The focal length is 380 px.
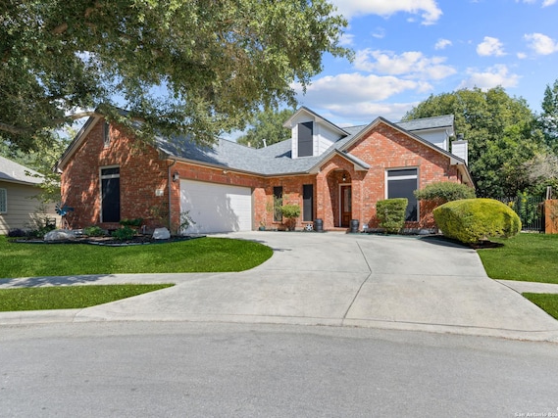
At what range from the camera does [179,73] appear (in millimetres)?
10288

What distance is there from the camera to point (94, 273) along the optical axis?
9298 mm

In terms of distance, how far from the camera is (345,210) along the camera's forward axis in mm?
21636

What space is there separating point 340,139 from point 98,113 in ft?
46.1

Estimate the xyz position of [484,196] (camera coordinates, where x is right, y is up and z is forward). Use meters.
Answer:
(16.24, 1.01, 29.96)

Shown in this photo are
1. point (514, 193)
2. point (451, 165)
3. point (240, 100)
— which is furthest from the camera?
point (514, 193)

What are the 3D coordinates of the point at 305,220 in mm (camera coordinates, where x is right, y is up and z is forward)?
(1465, -648, 21138)

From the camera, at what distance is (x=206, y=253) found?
11.4 meters

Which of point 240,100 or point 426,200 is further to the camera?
point 426,200

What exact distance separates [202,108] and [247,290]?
399 inches

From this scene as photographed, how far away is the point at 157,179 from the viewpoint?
16686mm

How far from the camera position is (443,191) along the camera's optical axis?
16.9 m

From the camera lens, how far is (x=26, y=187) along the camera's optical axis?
72.6 ft

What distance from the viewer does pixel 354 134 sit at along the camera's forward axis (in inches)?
880

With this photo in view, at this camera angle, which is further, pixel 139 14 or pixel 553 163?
pixel 553 163

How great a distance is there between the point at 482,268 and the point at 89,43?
10.9 meters

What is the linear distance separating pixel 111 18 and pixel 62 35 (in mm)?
1739

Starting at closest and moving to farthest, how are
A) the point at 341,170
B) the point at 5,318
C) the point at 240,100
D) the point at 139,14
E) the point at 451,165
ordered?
the point at 5,318 → the point at 139,14 → the point at 240,100 → the point at 451,165 → the point at 341,170

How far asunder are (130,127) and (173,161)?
217 cm

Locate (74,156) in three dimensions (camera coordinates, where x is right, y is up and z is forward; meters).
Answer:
(-10.42, 2.69, 19.62)

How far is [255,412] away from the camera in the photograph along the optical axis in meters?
3.09

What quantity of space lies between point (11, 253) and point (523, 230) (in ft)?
70.6

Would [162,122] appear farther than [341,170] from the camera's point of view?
No
